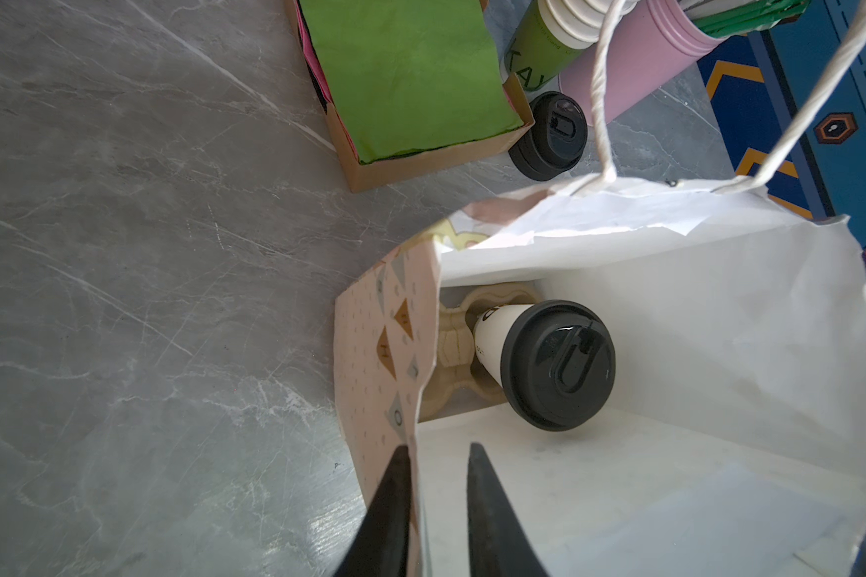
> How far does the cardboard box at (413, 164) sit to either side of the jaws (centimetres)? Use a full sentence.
To be in line with the cardboard box at (413, 164), the fingertips should slide 2.7 cm left.
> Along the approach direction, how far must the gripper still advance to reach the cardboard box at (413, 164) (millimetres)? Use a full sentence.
Counting only the direction the gripper points, the cardboard box at (413, 164) is ahead of the jaw tips by 281 mm.
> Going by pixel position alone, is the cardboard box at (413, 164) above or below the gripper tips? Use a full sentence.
In the image, the cardboard box at (413, 164) is above the gripper tips.
